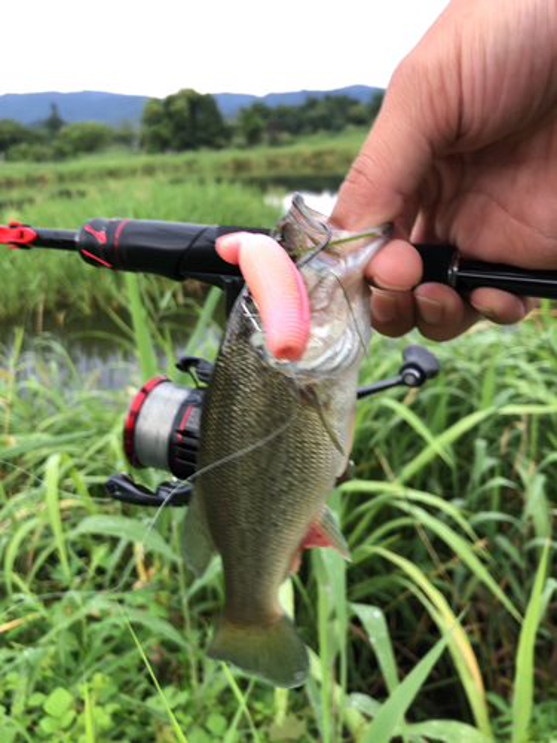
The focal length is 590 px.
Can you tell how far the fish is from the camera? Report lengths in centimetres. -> Around 31.1 centimetres
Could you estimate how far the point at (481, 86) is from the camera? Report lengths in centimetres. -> Around 34.8 centimetres
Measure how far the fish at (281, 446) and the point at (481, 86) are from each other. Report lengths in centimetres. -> Around 24.0 centimetres
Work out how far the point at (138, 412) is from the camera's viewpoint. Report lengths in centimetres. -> Around 37.5 centimetres
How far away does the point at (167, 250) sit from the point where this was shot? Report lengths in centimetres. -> Around 36.4 centimetres
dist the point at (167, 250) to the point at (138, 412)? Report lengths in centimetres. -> Around 10.2 centimetres
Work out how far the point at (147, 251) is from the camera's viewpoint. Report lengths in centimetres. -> Around 36.7 centimetres
